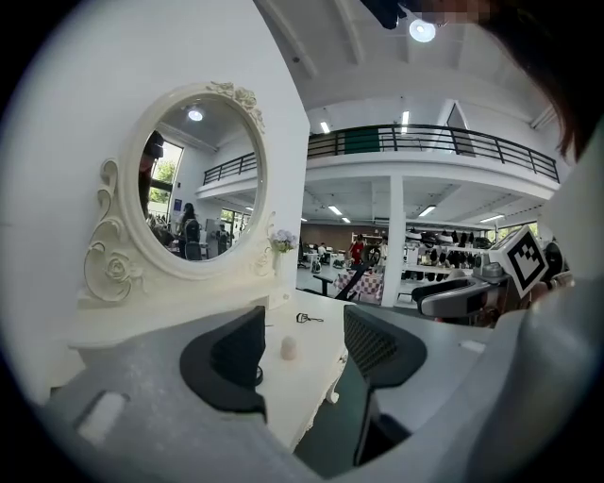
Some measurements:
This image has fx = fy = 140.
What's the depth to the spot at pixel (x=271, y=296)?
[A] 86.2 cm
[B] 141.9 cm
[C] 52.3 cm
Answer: C
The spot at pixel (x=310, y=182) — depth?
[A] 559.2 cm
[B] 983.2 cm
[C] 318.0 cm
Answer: C
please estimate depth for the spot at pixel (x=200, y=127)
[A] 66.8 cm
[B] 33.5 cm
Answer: B
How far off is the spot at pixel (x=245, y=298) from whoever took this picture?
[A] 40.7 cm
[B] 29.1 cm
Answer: A
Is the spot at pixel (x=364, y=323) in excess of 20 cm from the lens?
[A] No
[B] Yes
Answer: A
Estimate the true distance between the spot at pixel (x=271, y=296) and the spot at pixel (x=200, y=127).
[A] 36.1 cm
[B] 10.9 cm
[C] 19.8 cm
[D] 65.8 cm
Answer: D
